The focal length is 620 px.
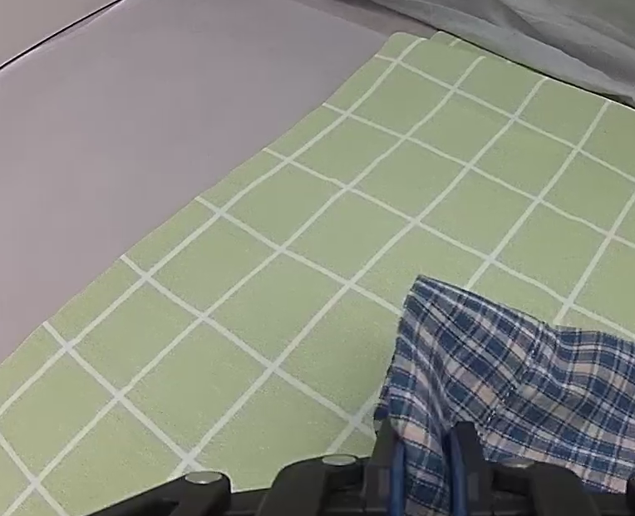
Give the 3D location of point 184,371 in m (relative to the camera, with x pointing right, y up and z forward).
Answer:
(-0.051, -0.042, 0.231)

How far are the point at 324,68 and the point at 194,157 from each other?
0.336 ft

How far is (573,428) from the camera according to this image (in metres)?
0.186

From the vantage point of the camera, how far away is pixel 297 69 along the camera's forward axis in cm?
36.8

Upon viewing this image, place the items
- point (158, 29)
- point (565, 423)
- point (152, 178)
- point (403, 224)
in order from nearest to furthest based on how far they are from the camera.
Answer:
1. point (565, 423)
2. point (403, 224)
3. point (152, 178)
4. point (158, 29)

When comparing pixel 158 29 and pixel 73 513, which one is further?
pixel 158 29

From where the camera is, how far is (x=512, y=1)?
35.3cm

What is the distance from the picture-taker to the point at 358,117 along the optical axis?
0.325 meters

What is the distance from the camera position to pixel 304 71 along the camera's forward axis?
1.198ft

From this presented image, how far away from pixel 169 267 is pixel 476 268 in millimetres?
132

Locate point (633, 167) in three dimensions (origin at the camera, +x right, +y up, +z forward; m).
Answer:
(0.158, 0.048, 0.283)

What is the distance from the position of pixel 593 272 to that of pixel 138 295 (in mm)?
193

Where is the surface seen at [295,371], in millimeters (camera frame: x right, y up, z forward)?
(-9, -42, 227)

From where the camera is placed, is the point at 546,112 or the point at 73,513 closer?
the point at 73,513

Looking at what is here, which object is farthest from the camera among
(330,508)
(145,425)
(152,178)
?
(152,178)

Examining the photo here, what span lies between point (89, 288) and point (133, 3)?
0.304 meters

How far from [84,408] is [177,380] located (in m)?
0.039

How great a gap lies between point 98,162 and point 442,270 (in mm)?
197

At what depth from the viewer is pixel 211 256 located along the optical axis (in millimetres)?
269

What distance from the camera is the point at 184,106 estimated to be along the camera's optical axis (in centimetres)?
35.2

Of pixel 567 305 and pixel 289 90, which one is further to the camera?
pixel 289 90

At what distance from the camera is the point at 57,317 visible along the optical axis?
255mm

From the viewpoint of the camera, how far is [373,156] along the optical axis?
0.994 ft
